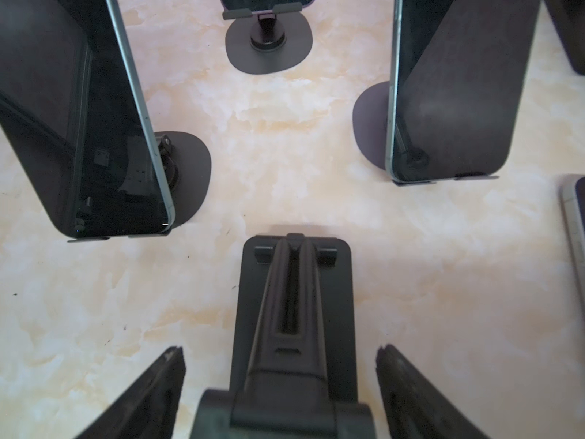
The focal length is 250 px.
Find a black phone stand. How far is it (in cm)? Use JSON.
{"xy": [267, 40], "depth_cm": 22.6}
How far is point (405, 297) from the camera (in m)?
0.150
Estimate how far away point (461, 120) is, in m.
0.138
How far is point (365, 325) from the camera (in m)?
0.147
